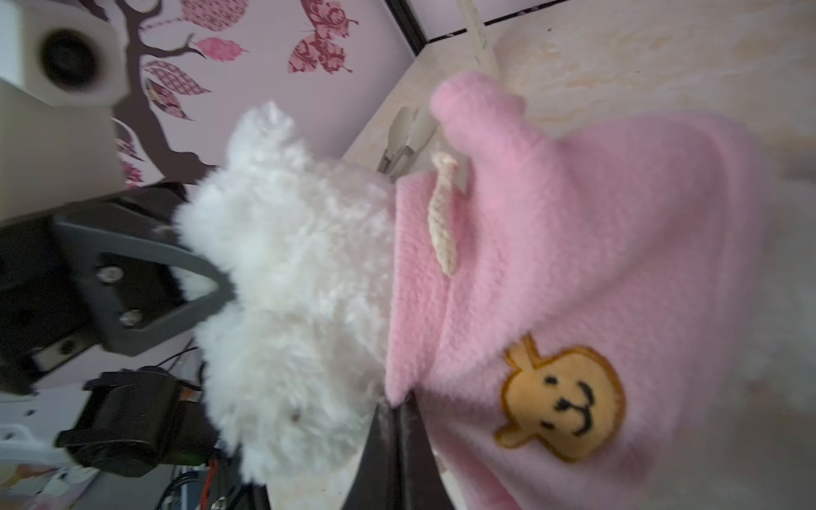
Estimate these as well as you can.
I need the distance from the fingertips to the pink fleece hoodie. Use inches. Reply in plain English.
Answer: Distance from the fingertips to the pink fleece hoodie: 2.1 inches.
